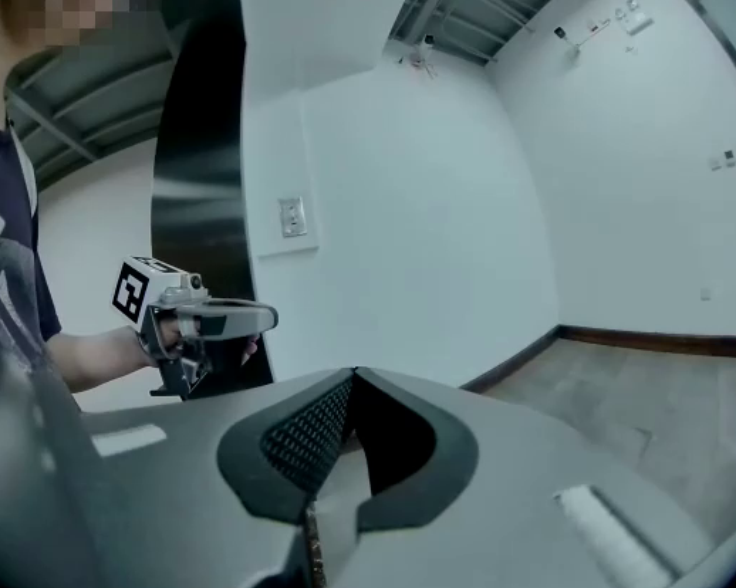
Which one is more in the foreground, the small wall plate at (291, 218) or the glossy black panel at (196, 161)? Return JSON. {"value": "glossy black panel"}
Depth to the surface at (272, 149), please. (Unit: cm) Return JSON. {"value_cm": 101.4}
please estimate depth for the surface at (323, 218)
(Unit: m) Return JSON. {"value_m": 1.138}
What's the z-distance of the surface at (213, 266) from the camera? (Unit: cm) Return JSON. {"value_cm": 71.8}
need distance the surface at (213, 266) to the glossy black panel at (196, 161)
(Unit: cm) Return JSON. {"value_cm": 48.0}
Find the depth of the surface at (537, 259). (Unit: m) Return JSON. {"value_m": 1.781}
